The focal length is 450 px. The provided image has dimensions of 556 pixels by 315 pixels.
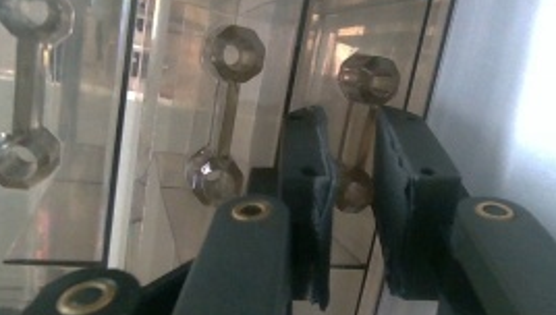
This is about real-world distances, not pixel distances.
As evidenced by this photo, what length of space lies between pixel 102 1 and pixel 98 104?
18mm

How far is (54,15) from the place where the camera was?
8.3cm

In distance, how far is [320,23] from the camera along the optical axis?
98 mm

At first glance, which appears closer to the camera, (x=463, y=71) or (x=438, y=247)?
(x=438, y=247)

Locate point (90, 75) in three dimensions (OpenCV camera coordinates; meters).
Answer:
(-0.034, -0.015, 0.087)

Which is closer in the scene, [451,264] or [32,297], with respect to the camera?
[451,264]

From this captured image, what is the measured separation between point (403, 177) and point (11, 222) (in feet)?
0.241

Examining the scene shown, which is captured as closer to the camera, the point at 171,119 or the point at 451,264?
the point at 451,264

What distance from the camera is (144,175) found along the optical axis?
0.095 metres

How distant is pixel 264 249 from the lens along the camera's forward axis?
0.204ft

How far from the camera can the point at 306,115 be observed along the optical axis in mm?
93

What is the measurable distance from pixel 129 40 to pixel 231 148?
28mm

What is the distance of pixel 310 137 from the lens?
86mm

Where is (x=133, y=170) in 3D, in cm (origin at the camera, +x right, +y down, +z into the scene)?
(-2.9, 0.3, 9.4)

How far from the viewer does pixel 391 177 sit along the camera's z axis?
8.2 cm

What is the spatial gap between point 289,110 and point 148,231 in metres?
0.039

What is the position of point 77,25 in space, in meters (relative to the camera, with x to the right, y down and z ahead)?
(-0.035, -0.023, 0.084)

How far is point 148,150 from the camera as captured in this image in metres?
0.094

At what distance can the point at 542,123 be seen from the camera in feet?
0.262

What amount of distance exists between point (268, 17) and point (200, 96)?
0.84 inches

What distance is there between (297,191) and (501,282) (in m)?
0.035
